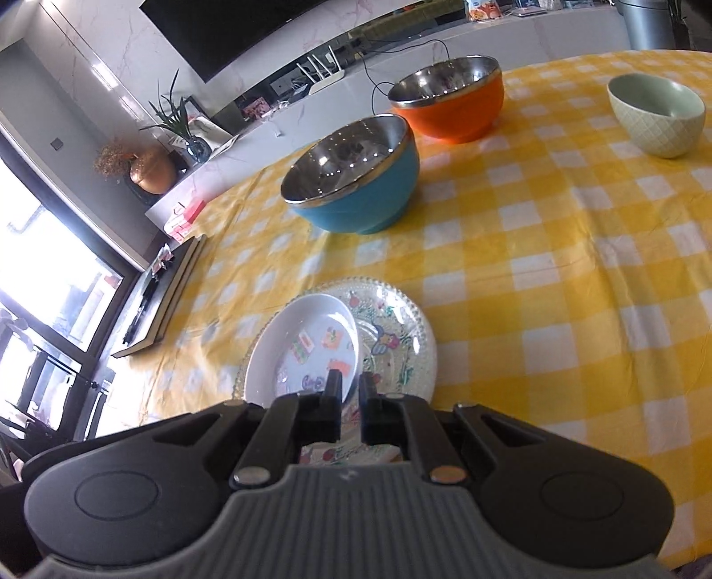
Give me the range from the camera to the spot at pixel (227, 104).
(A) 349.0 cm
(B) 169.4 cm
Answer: B
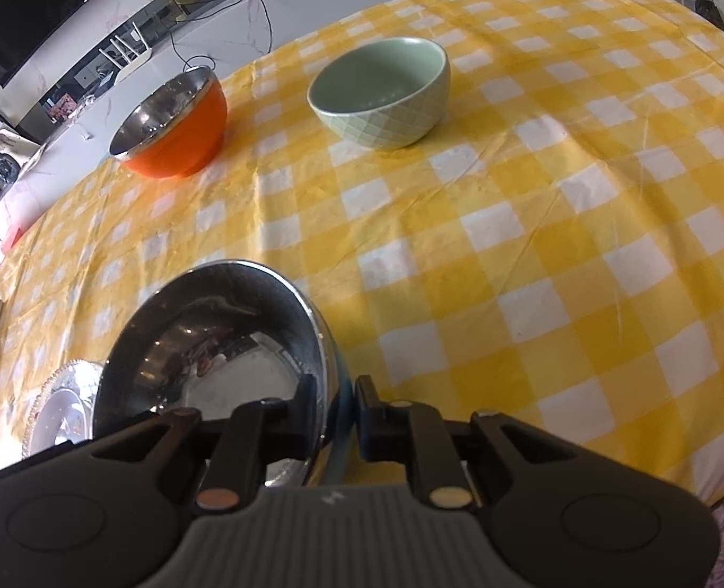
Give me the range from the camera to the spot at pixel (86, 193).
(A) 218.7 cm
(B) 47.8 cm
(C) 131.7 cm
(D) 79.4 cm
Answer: B
